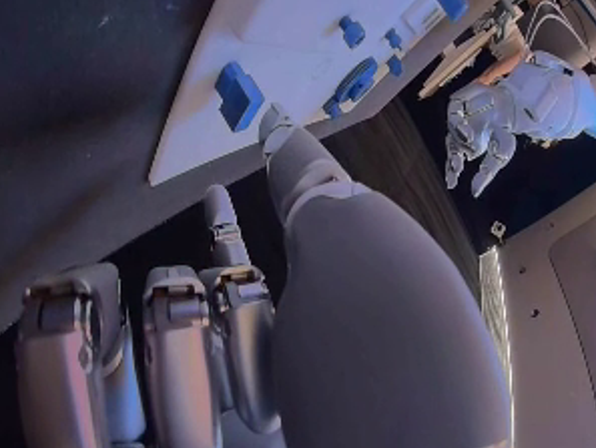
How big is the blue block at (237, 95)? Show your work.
Physical size ≈ 2.3 cm
Endpoints: (221, 113), (253, 80)
Apparent size = √((253 − 221)² + (113 − 80)²) = 46 px
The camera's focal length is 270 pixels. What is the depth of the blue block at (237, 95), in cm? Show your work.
Depth = focal length × physical size / apparent size = 270 × 2.3 / 46 = 13.5 cm
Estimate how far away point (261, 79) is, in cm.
16.6
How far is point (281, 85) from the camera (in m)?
0.194
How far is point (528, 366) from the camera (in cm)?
119.0
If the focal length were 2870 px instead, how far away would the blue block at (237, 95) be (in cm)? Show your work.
Depth = focal length × physical size / apparent size = 2870 × 2.3 / 46 = 143.5 cm
